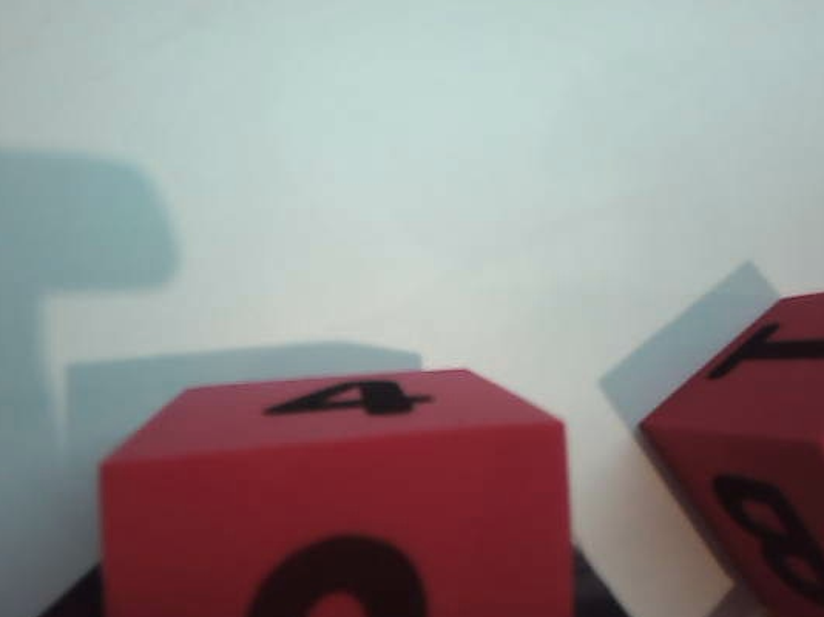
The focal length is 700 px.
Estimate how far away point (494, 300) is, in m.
0.152
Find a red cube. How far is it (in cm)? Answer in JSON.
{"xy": [394, 500], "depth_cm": 7.6}
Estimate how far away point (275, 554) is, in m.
0.073
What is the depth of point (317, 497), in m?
0.074
